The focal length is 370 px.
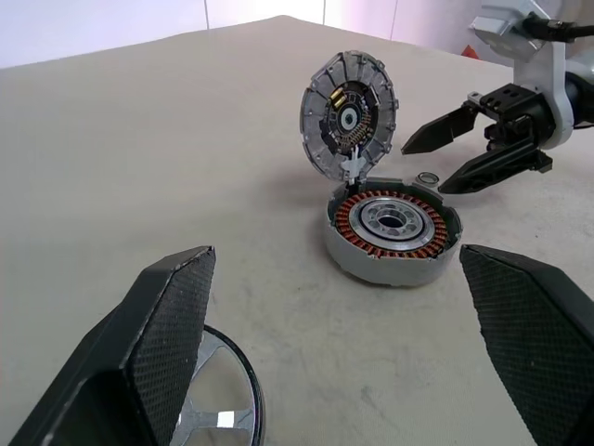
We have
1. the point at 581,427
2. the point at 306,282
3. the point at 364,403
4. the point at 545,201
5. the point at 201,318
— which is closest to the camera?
the point at 581,427

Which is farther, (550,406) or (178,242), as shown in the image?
(178,242)

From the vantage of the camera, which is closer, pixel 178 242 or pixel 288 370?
pixel 288 370

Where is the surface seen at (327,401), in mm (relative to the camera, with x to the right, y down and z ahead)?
(14, 86, 178)

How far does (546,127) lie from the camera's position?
258 millimetres

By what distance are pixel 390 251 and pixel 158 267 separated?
0.552 feet

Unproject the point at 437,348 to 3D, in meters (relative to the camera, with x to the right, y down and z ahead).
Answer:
(0.079, 0.069, 0.205)

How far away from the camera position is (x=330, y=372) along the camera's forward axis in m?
0.189

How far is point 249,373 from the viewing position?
179 mm

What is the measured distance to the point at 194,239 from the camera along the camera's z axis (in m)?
0.253

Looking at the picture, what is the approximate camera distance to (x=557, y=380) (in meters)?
0.065

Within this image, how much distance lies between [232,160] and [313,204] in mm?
94

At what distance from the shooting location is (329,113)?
0.781 ft

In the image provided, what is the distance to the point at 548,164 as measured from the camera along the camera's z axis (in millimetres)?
276

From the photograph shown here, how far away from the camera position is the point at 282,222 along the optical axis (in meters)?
0.272

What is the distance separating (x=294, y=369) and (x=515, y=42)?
0.837 ft

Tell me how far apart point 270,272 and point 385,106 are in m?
0.146

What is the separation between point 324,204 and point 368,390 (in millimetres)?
147

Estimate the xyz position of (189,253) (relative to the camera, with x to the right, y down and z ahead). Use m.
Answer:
(-0.028, 0.007, 0.093)

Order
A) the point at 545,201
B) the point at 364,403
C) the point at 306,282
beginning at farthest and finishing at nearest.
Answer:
1. the point at 545,201
2. the point at 306,282
3. the point at 364,403

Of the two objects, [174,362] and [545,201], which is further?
[545,201]

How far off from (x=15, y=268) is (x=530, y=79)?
0.379m

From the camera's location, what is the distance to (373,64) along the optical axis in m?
0.243
